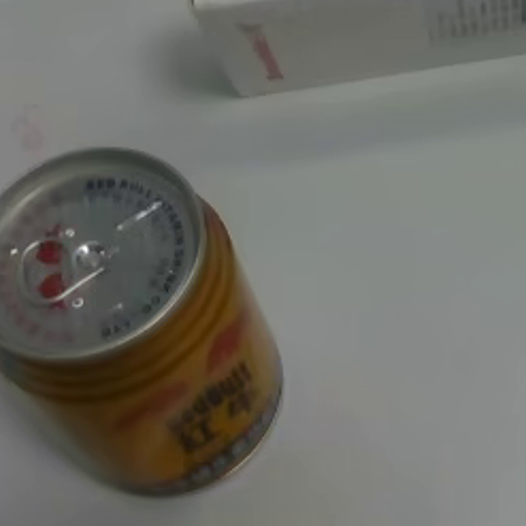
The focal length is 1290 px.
**Question:** 10 centimeters of clearance, enough for the can?
**Answer:** yes

